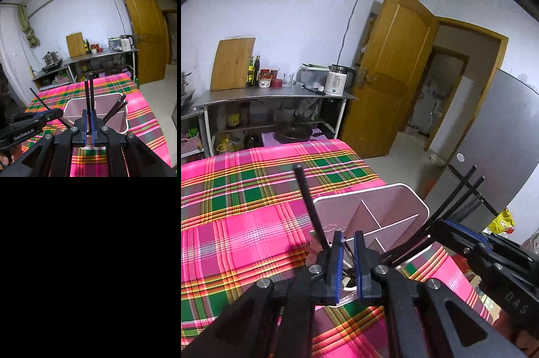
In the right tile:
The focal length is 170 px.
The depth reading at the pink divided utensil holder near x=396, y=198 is 0.26 meters.
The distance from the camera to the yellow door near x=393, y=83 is 1.47 meters.
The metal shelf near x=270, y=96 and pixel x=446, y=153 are 2.77 meters apart.
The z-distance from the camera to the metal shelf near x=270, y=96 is 0.86 meters.
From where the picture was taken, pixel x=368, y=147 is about 1.93 meters away.
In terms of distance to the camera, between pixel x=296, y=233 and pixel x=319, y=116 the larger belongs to pixel x=319, y=116.
